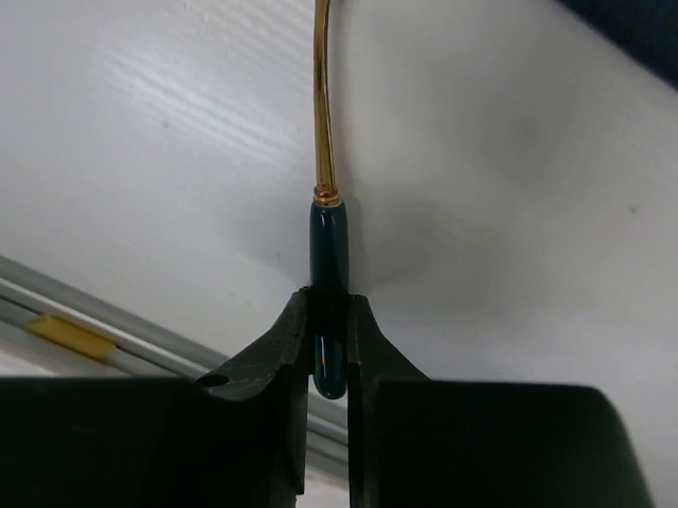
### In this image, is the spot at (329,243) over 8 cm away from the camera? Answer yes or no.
Yes.

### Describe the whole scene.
A black two-fingered gripper is holding a slim utensil by its glossy dark green handle, and its gold-coloured shaft runs out of view at the top. Behind it is a plain white surface, with a grey rail carrying a yellow piece at the lower left. Part of a dark blue object shows in the top right corner.

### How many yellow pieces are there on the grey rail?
Just one.

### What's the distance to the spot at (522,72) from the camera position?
11.1 cm.

